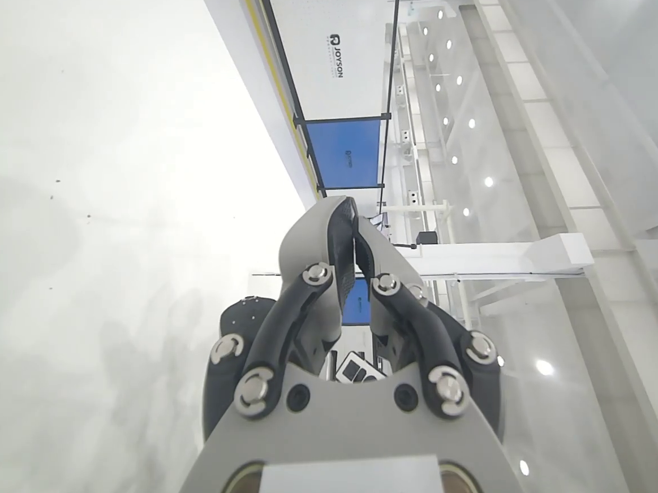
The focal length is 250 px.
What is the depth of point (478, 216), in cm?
506.7
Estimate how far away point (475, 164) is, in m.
5.19
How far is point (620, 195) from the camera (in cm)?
279.9
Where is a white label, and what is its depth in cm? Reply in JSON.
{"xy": [400, 476], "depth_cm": 5.0}
